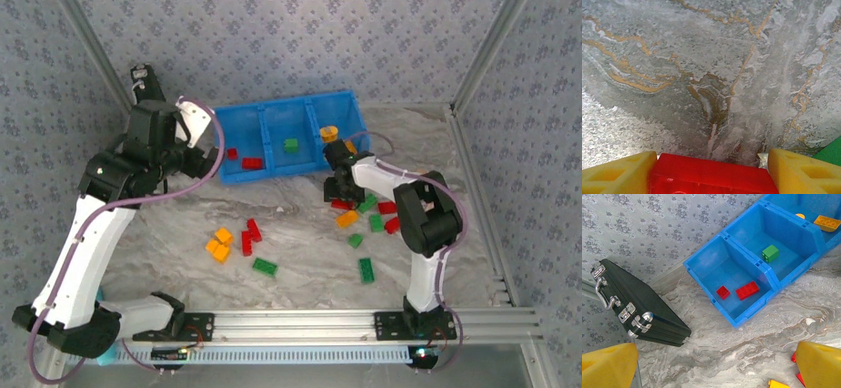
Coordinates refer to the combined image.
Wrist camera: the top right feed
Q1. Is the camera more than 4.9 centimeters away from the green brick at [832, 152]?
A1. yes

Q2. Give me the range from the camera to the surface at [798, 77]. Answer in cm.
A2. roughly 9.2 centimeters

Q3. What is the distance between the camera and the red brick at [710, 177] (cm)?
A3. roughly 8.1 centimeters

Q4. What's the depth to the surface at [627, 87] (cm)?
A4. roughly 9.2 centimeters

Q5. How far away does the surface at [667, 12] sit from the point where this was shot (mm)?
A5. roughly 84 millimeters

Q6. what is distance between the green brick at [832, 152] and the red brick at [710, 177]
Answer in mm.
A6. roughly 72 millimeters

